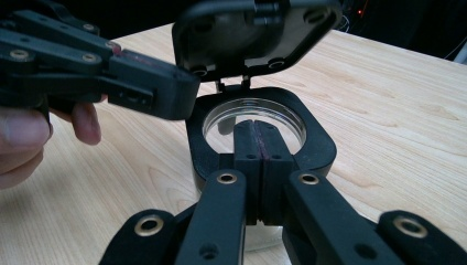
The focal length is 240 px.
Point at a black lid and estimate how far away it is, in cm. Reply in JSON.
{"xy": [239, 36], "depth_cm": 9.8}
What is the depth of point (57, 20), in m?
0.12
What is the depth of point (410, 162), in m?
0.22
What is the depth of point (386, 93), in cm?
30.8
